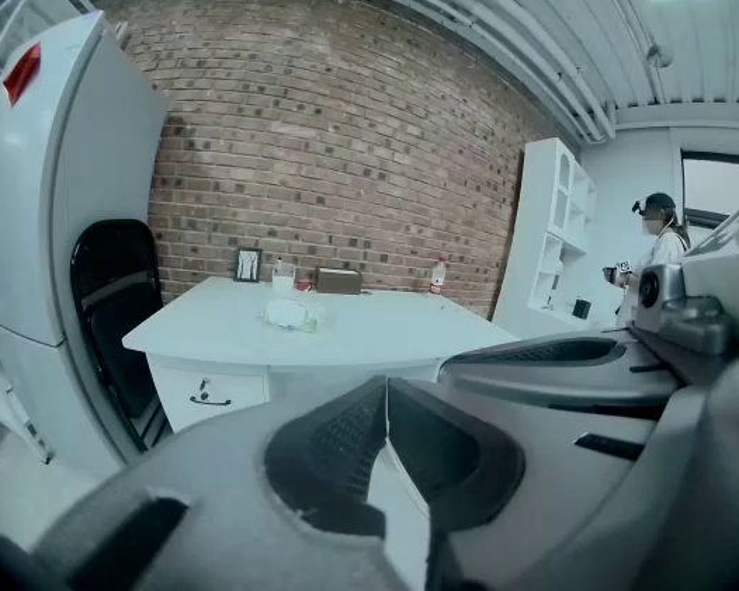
measured distance pixel column 446, row 86 to the pack located at column 290, row 316 = 58 in
camera-to-pack located at column 290, row 316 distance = 21 in
pixel column 484, row 170 camera range = 43 in
